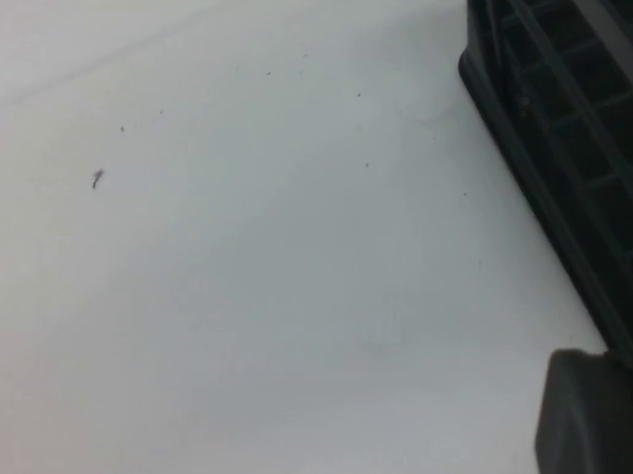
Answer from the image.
viewer distance to the point at (596, 456):
81 mm
depth reading for the point at (257, 106):
391 mm
foreground pick, the point at (220, 34) vs the point at (397, 353):
The point at (397, 353)
the point at (27, 352) distance to camera:
363 mm
depth reading for the point at (133, 335):
352 mm
depth reading for the point at (344, 44):
391 mm
the point at (220, 34) / the point at (27, 352) distance:
202 mm
